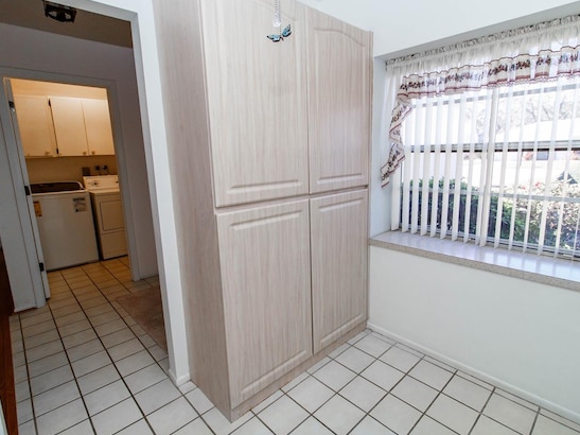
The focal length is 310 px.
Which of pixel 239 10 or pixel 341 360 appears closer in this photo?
pixel 239 10

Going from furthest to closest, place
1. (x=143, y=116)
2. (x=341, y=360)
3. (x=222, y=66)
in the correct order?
(x=341, y=360) → (x=143, y=116) → (x=222, y=66)

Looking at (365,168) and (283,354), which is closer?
(283,354)

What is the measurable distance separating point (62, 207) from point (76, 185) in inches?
31.8

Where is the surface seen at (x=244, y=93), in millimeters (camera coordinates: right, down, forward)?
(-204, -563, 1444)

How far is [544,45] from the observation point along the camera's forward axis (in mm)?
1553

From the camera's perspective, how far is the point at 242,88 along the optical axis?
143 centimetres

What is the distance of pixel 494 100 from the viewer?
5.80ft

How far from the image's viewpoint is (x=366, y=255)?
2295 mm

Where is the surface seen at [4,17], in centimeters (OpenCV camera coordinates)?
(-221, -156, 256)

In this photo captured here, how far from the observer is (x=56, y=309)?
3.03 m

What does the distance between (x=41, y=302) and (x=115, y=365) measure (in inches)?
58.8

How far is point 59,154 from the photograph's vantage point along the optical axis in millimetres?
4316

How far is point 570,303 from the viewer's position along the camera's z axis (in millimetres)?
1461

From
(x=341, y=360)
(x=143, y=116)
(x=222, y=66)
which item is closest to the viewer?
(x=222, y=66)

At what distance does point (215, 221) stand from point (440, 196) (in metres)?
1.59

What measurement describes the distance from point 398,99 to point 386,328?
1666mm

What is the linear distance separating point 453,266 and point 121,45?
3.64 metres

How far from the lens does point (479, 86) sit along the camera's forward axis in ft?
5.87

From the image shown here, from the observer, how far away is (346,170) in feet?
6.62

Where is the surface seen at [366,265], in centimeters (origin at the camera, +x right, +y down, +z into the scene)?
(57, 36, 231)

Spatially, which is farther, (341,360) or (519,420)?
(341,360)

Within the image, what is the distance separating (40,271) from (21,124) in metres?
2.09
